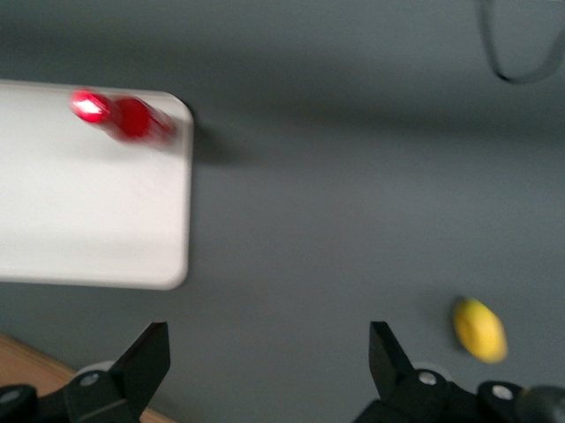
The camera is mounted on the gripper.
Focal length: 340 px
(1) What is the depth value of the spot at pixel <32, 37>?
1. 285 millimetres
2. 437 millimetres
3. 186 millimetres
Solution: 2
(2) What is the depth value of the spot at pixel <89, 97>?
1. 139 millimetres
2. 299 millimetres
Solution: 2
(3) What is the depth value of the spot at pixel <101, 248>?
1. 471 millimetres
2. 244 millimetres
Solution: 1
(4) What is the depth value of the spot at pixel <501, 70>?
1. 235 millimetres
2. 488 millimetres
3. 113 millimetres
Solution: 2
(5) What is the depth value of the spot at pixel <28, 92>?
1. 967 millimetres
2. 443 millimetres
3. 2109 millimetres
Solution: 2
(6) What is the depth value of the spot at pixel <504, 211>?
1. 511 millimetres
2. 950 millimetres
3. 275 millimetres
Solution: 1
